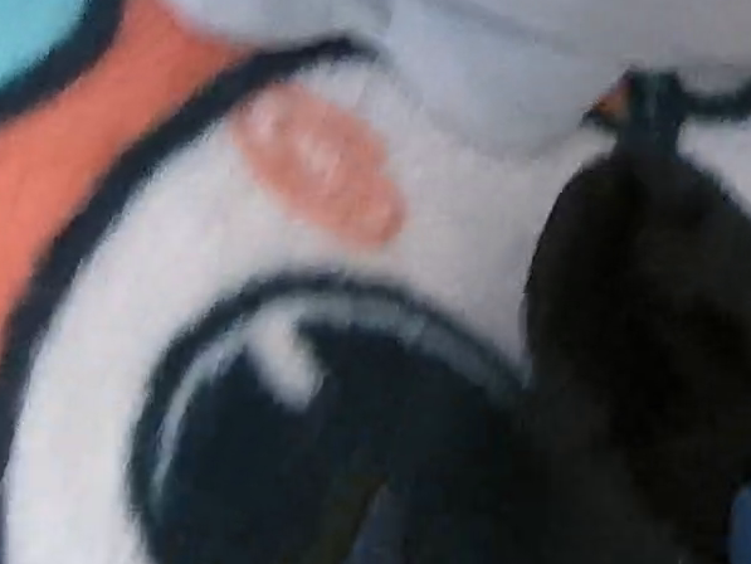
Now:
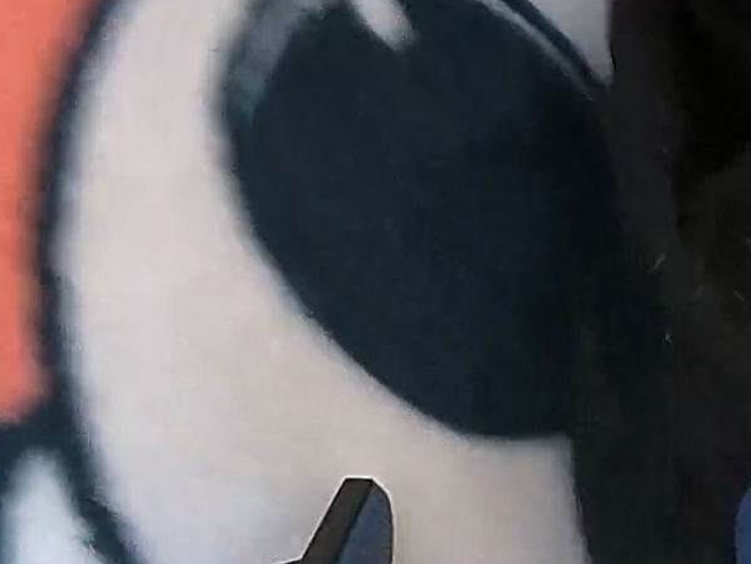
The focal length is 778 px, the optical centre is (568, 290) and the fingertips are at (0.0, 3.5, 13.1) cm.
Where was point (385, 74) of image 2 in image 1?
[293, 440]
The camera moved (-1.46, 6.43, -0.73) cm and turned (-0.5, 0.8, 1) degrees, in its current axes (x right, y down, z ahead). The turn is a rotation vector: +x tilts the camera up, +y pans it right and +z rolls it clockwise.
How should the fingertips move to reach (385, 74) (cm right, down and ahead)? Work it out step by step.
In image 1: (293, 440)
Lens distortion: large, but it mostly cancels out here
Corrected for the turn = (293, 440) rotated by (0.5, -0.8, -1) degrees = (284, 439)
Disparity in y = 439 - 74 = 365 px
Pixels from centre = 439 - 290 = 149 px
Depth = (focal length * move down - pixels from centre * move ahead) / disparity = (778 * 6.43 - 149 * (-0.73)) / 365 = (5002.54 - (-108.77)) / 365 = 5111.31 / 365 = 14.0 cm
Right of the camera ~ -3.5 cm
Down from the camera ~ -4.1 cm
From the fingertips = (right, down, depth) - fingertips = (-3.5, -4.1, 14.0) - (0.0, 3.5, 13.1) = (-3.5, -7.6, 0.9) cm
Between the fingers? no
